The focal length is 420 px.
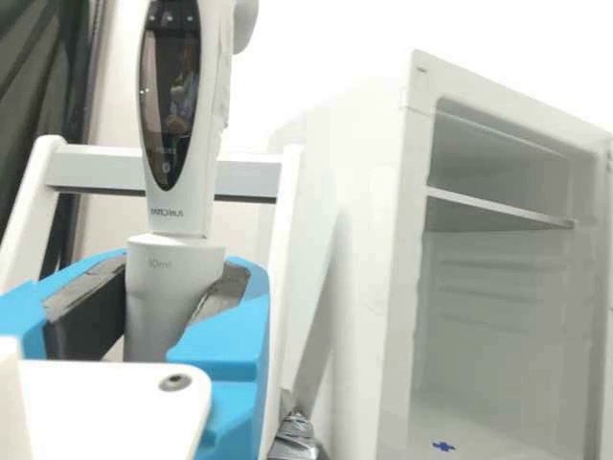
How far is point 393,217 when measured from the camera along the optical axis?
369 millimetres

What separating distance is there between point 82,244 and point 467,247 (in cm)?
107.0

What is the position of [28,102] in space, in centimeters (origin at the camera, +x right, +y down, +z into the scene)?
(-80.1, -36.3, 119.9)

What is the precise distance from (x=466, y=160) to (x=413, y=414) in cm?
35.4

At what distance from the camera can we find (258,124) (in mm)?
1134

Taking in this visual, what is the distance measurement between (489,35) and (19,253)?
0.719 meters

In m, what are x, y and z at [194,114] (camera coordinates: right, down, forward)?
(-0.030, -0.030, 0.108)

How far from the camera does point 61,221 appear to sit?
1194 mm

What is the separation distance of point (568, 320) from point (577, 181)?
0.560 ft

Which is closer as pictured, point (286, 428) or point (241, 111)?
point (286, 428)

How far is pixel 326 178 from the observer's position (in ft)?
1.616

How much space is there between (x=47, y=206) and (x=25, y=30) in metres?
1.048

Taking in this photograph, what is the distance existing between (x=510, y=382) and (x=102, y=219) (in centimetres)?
111.6

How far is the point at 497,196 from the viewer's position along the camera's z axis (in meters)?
0.596

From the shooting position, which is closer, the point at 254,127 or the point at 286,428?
the point at 286,428

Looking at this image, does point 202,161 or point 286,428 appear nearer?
point 202,161

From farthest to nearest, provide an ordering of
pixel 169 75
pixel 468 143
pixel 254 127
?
pixel 254 127, pixel 468 143, pixel 169 75

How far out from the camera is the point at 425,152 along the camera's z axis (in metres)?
0.384

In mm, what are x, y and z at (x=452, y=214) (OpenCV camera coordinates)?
(173, -19, 508)

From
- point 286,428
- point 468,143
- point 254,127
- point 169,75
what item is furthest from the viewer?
point 254,127

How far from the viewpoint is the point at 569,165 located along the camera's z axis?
52.5cm

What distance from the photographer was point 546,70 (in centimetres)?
61.8

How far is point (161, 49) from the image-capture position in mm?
105
